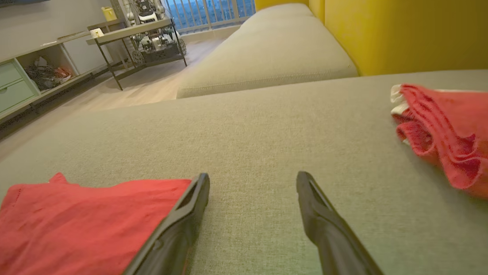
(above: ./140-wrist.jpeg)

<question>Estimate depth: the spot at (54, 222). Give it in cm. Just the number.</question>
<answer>17.6</answer>
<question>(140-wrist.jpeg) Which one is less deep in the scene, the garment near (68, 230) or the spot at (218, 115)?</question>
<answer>garment near (68, 230)</answer>
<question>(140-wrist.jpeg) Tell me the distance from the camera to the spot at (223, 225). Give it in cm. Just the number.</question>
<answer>18.7</answer>
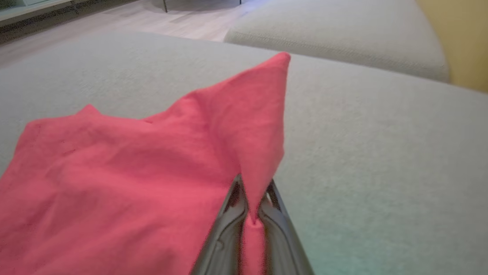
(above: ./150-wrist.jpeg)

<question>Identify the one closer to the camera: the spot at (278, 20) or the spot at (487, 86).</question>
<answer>spot at (487, 86)</answer>
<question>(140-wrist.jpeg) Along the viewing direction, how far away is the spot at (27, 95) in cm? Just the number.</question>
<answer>185.1</answer>
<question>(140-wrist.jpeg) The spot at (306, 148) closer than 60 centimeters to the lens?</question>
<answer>Yep.</answer>
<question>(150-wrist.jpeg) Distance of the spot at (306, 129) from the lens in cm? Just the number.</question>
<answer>20.7</answer>
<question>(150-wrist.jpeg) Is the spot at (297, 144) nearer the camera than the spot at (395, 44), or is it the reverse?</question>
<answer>spot at (297, 144)</answer>
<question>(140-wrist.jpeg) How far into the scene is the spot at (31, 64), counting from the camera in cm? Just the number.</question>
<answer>216.1</answer>
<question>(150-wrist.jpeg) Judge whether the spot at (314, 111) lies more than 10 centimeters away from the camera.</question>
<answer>Yep.</answer>
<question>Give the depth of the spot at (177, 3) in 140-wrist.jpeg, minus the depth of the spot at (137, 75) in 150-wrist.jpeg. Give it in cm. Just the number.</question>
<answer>360.4</answer>
